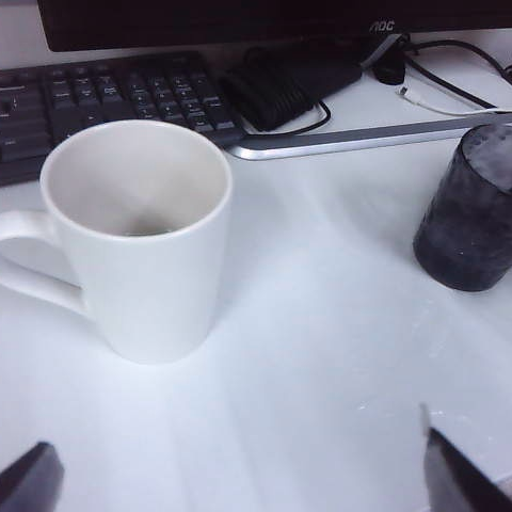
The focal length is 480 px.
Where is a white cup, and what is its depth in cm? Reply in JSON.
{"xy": [142, 244], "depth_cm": 20.1}
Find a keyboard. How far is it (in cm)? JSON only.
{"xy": [61, 108], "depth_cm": 39.7}
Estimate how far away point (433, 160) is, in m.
0.461
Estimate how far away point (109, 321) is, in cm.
26.3
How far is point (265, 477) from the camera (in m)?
0.263
